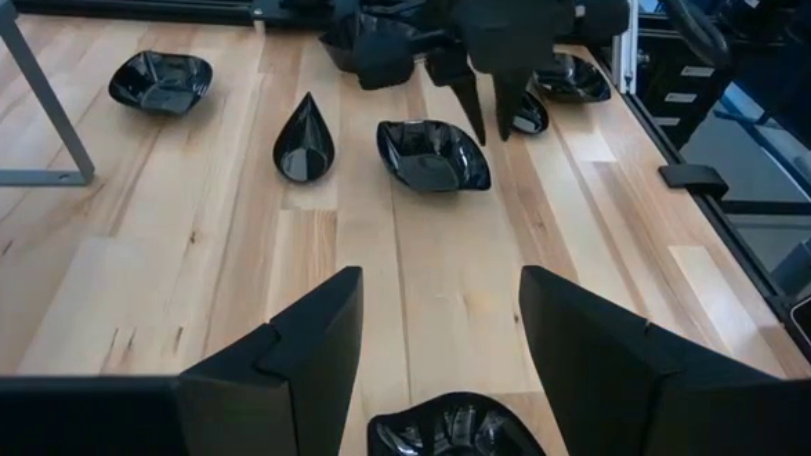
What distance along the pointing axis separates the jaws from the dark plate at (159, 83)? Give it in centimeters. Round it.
32 cm
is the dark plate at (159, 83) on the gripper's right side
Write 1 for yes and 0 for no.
0
